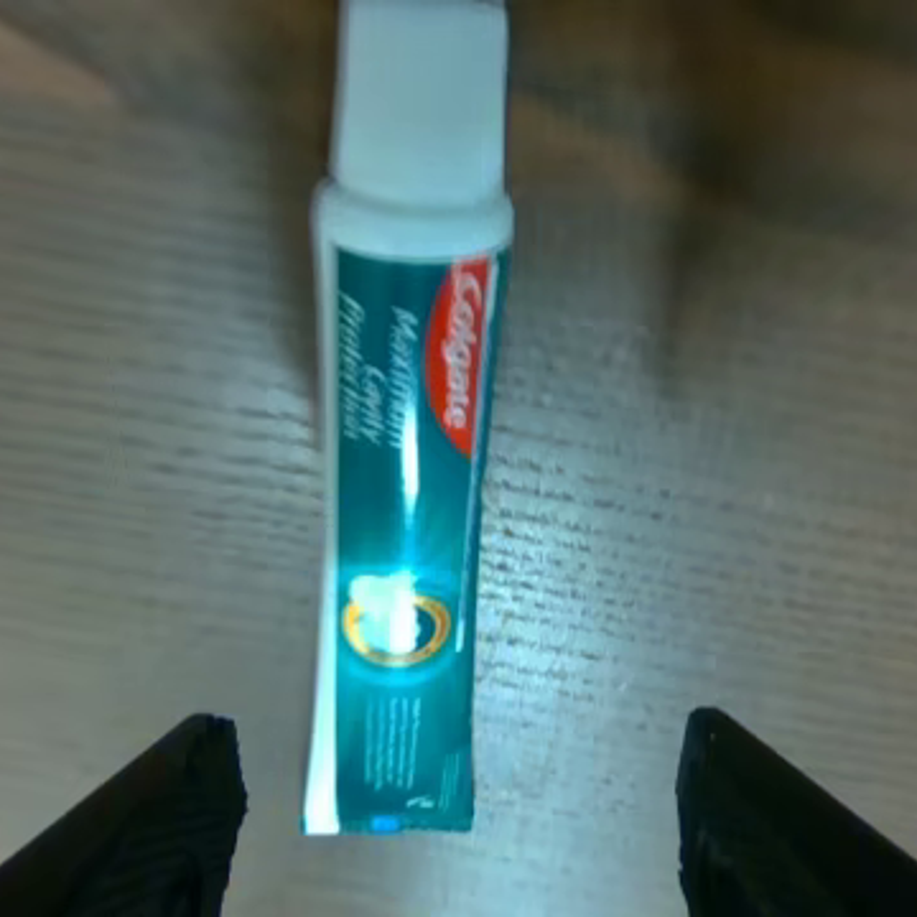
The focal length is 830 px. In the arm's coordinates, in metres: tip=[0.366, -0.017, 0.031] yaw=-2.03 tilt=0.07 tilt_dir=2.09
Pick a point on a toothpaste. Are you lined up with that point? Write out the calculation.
Toothpaste: at (408, 513)
Spot straight below the gripper: (435, 620)
Error right in the picture ≈ -0.003 m
Error up in the picture ≈ 0.018 m
Picture right, in the arm's axes = (cos(yaw), sin(yaw)) = (cos(-2.03), sin(-2.03)) = (-0.443, -0.896)
Picture up, in the arm's axes = (-sin(yaw), cos(yaw)) = (0.896, -0.443)
Move = error right × picture right + error up × picture up = -0.003 × (-0.443, -0.896) + 0.018 × (0.896, -0.443) = (0.017, -0.005) m
Target = tip + move = (0.366, -0.017) + (0.017, -0.005) = (0.383, -0.022) m
Distance to move = √(0.017² + (-0.005)²) = 0.018 m
Lined up (within 0.02 m)? 0.018 < 0.02, so yes
